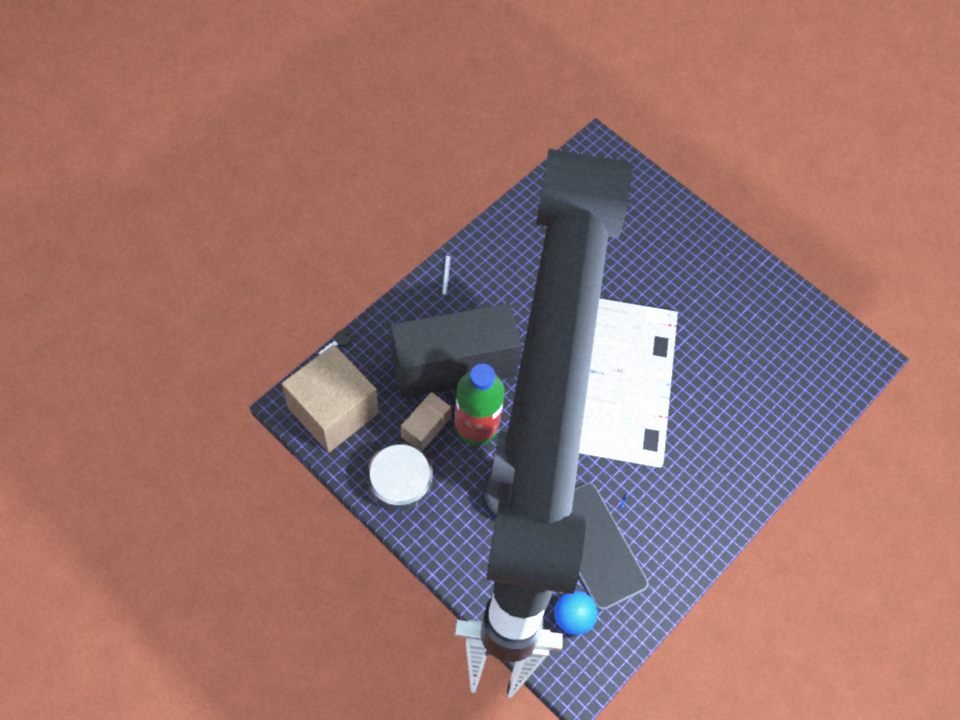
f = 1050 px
**Question:** What's the z-distance of point (29, 614) from the camera in feet? Just the number.
**Answer:** 6.8

**Question:** What's the 3D distance the can @ (399, 477) to the box @ (426, 421) in feet? Just the number.
**Answer:** 0.3

**Question:** Let me know the depth of the can @ (399, 477). In feet, please. Just the number.
**Answer:** 4.5

**Question:** Roughly how far is point (620, 567) from the bottle @ (478, 405) in the actual scene in feet? Just the number.
**Answer:** 0.9

**Question:** I'd like the distance from the camera to the box @ (426, 421). In feet, please. Just the number.
**Answer:** 4.6

**Question:** How far away does point (766, 474) sit from the point where this was shot in feet? Just the number.
**Answer:** 4.7

**Question:** The bottle @ (478, 405) is how far from the camera in feet? Just the number.
**Answer:** 4.3

**Question:** distance point (256, 565) and point (766, 474)
In feet, please. Just the number.
**Answer:** 3.7

